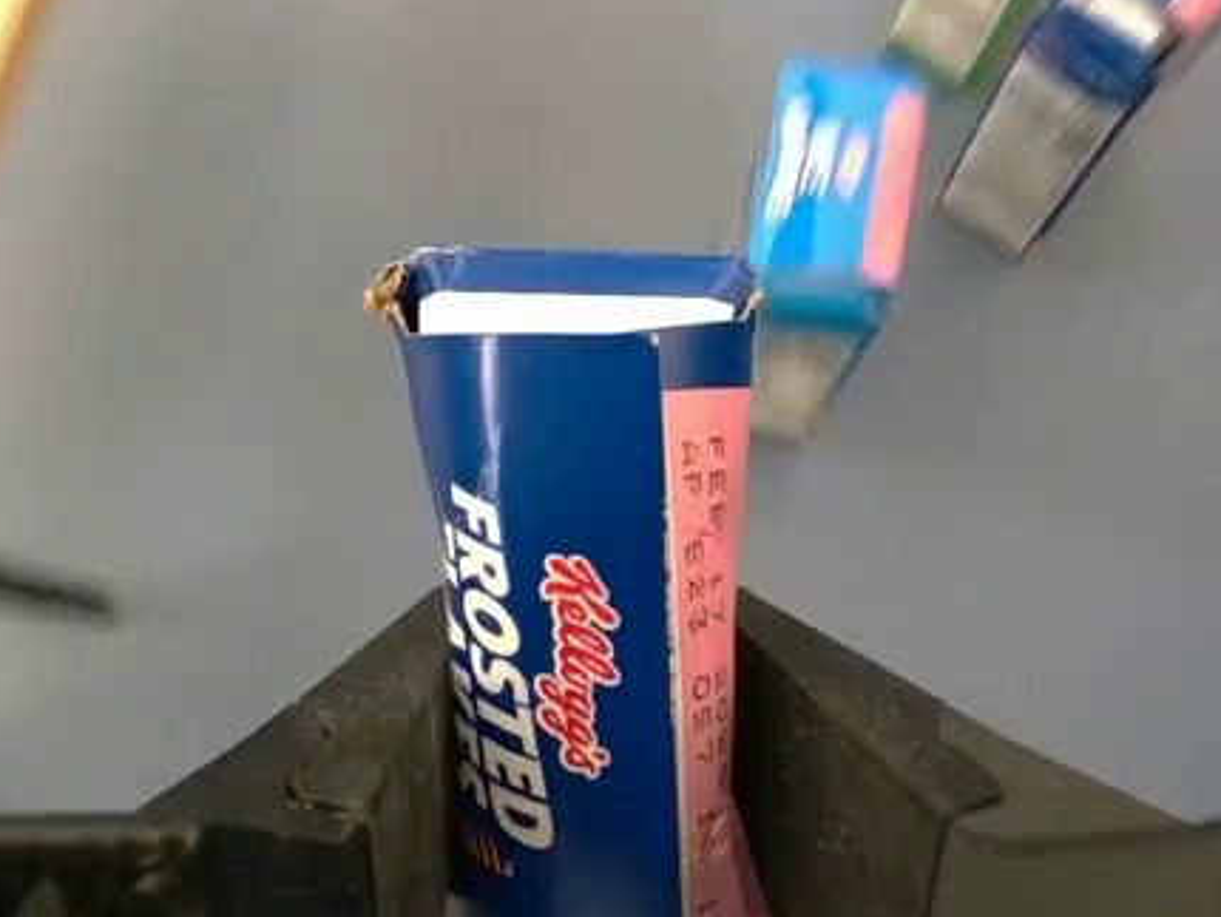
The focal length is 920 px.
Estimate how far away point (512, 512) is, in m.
0.08
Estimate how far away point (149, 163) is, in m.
0.42
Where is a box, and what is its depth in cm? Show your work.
Pixel: (1145, 1)
Edges: (1039, 17), (1141, 103)
Size in pixels = √((1141 − 1039)² + (103 − 17)²) = 133 px
Actual size ≈ 3.7 cm
Distance = focal length × actual size ÷ size in pixels = 920 × 3.7 ÷ 133 = 25.6 cm
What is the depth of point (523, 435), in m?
0.08
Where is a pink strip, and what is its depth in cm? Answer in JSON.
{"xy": [907, 117], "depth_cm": 24.6}
